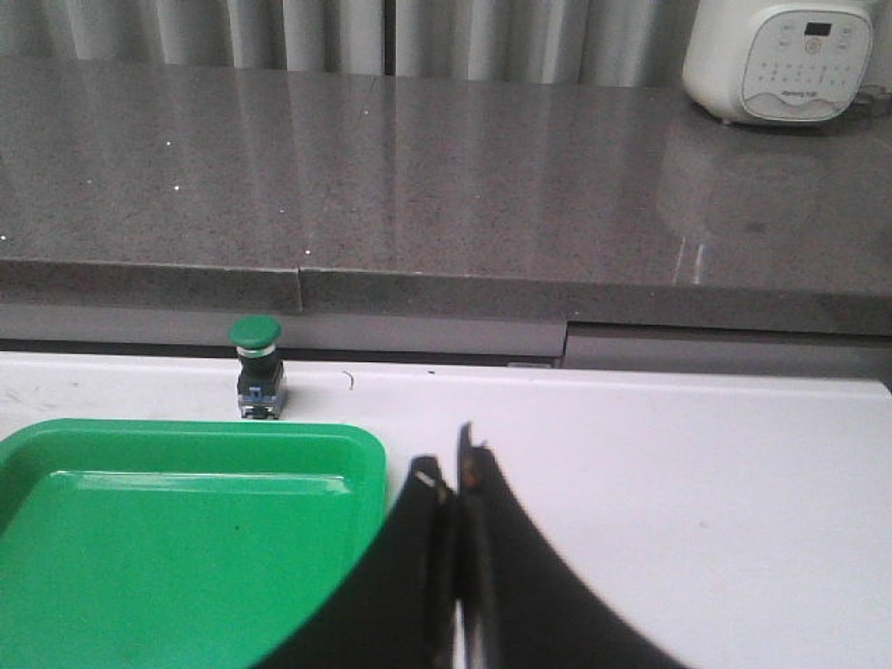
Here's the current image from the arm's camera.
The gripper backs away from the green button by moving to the right.
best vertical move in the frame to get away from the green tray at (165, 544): up
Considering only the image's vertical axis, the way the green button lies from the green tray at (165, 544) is up.
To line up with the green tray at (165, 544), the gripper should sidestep left.
